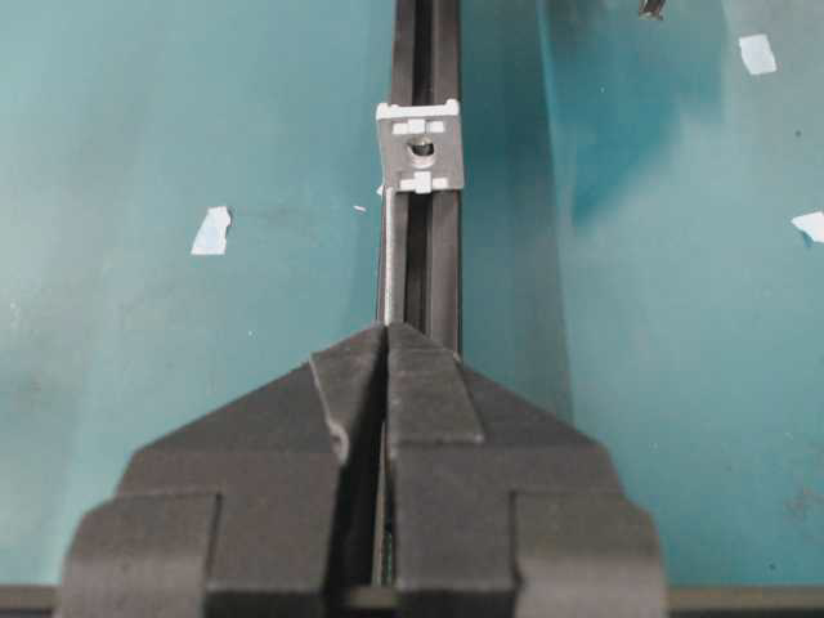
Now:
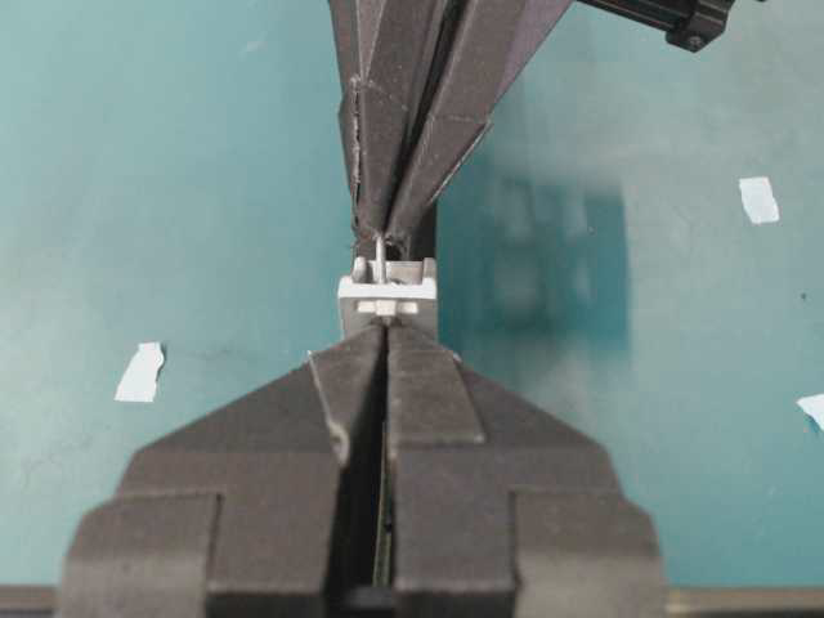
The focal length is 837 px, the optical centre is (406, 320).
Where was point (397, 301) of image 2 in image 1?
[426, 121]
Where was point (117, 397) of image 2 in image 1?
[193, 251]
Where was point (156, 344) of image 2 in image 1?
[223, 207]
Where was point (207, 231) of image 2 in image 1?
[259, 113]
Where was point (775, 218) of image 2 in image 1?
[773, 69]
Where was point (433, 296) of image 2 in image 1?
[456, 113]
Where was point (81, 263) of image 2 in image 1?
[152, 147]
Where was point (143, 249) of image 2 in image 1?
[204, 132]
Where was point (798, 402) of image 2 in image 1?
[793, 220]
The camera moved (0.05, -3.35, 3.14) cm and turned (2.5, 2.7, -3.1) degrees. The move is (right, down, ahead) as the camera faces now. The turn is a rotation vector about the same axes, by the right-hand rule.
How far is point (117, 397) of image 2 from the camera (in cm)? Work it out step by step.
In image 1: (193, 251)
Lens distortion: small
Corrected for the turn = (193, 251) rotated by (-2.5, -2.7, 3.1) degrees = (154, 274)
Disparity in y = 274 - 397 = -123 px
Pixels from centre = 274 - 320 = -46 px
Depth = (focal length × move down - pixels from centre × move ahead) / disparity = (837 × (-3.35) - (-46) × 3.14) / (-123) = (-2803.95 - (-144.44)) / (-123) = -2659.51 / (-123) = 21.6 cm
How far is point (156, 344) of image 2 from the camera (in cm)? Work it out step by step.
In image 1: (223, 207)
Lens distortion: small
Corrected for the turn = (223, 207) rotated by (-2.5, -2.7, 3.1) degrees = (188, 232)
Disparity in y = 232 - 344 = -112 px
Pixels from centre = 232 - 320 = -88 px
Depth = (focal length × move down - pixels from centre × move ahead) / disparity = (837 × (-3.35) - (-88) × 3.14) / (-112) = (-2803.95 - (-276.32)) / (-112) = -2527.63 / (-112) = 22.6 cm
